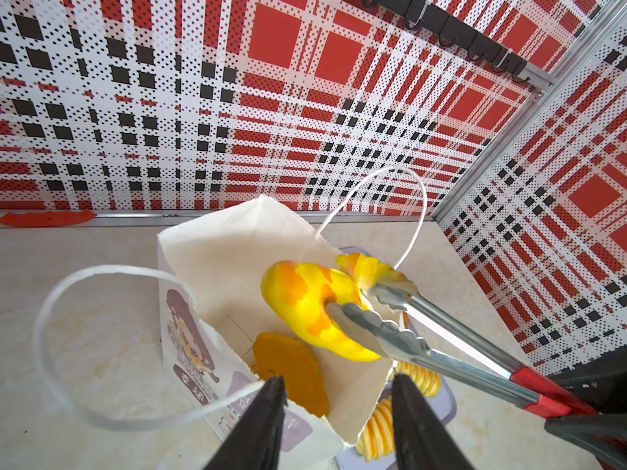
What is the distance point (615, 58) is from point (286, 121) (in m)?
0.73

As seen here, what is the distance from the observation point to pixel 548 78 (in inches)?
23.43

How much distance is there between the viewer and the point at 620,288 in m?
0.54

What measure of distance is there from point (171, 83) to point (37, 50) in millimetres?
140

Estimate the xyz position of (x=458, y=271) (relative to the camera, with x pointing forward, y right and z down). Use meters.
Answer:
(0.776, 0.433, 0.101)

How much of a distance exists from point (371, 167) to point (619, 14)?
593 mm

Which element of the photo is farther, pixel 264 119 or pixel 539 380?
pixel 264 119

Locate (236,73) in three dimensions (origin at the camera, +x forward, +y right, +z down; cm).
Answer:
(44.9, -12.0, -24.1)

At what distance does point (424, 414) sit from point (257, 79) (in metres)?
0.50

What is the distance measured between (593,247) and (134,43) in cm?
94.9

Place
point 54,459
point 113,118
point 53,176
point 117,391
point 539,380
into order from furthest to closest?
1. point 53,176
2. point 113,118
3. point 117,391
4. point 54,459
5. point 539,380

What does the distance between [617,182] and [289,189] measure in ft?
2.43

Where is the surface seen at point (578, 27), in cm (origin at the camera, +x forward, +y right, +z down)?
(54.8, 58.1, -42.6)

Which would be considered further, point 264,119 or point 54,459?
point 264,119

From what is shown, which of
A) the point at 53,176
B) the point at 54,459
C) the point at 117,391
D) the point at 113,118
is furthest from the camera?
the point at 53,176

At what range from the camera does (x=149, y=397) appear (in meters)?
0.39

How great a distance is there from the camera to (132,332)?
432 mm

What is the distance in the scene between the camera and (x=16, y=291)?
1.384 ft

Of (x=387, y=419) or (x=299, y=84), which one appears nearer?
(x=387, y=419)

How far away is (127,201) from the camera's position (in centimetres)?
57.7

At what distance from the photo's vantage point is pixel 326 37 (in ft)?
1.45

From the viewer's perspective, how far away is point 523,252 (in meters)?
0.71

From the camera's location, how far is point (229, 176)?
608mm
